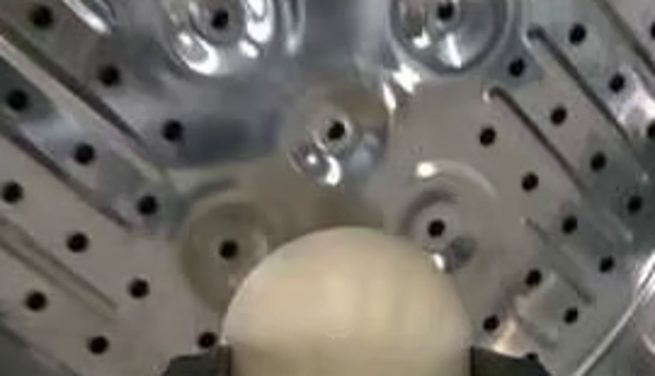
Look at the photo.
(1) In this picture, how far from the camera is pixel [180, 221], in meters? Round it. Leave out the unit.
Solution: 0.25
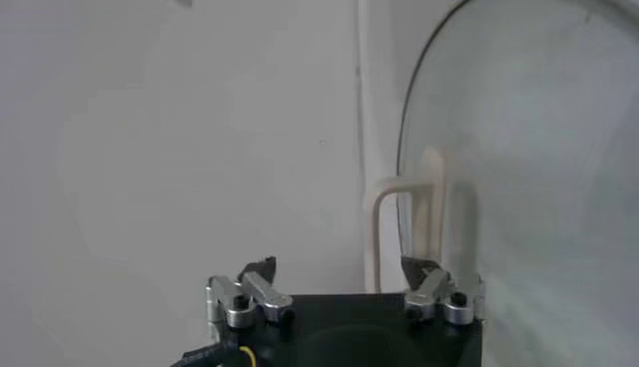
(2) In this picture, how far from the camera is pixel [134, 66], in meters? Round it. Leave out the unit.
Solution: 0.48
